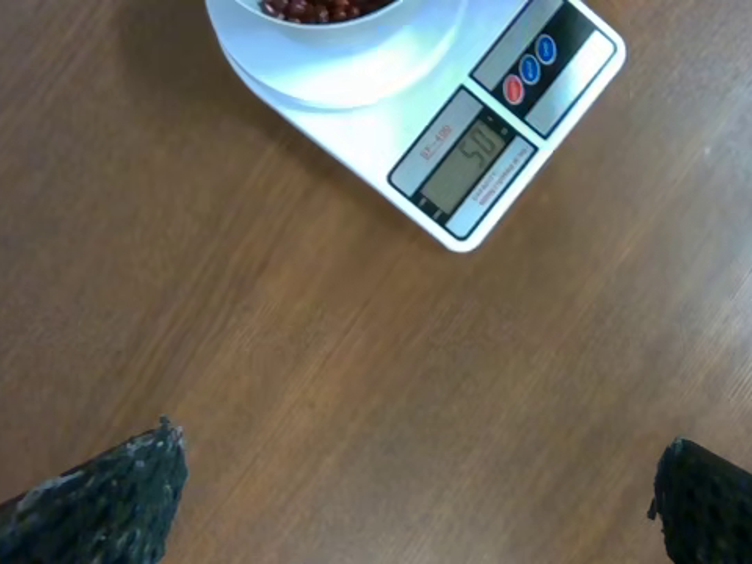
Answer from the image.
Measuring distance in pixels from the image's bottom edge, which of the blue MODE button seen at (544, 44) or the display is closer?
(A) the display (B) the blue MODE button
(A)
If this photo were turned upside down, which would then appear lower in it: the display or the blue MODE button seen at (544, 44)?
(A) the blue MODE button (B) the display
(A)
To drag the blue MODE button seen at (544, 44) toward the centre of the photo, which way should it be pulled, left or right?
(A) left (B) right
(A)
